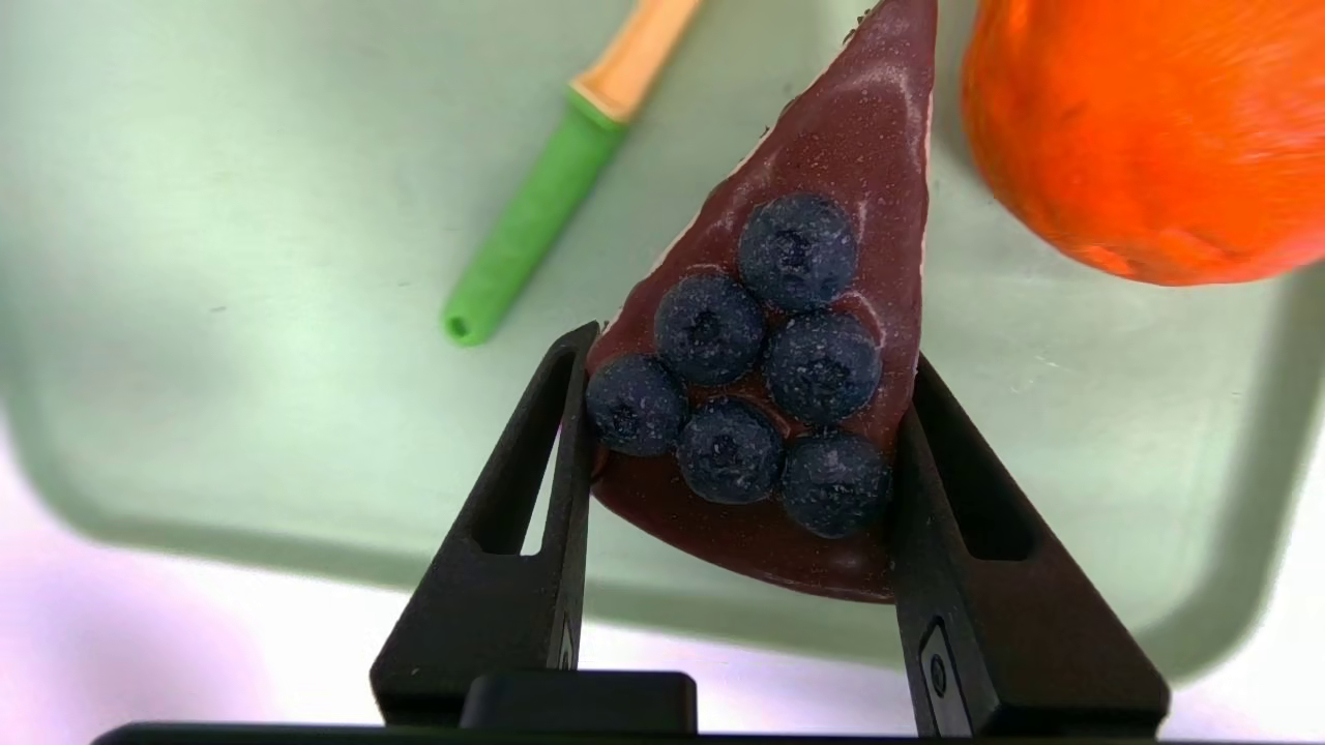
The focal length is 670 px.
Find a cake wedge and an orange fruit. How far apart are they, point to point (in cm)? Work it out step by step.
Cake wedge: pixel (788, 394), depth ≈ 10.4 cm
Orange fruit: pixel (1150, 135), depth ≈ 8.6 cm
Gap in the image plane ≈ 5.6 cm
Depth gap = 10.4 - 8.6 = 1.8 cm
Straight-line distance = √(gap in the image plane² + depth gap²) = √(5.6² + 1.8²) = 5.9 cm
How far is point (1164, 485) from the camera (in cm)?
16.2
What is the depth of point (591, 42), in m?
0.163
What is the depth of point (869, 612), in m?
0.187
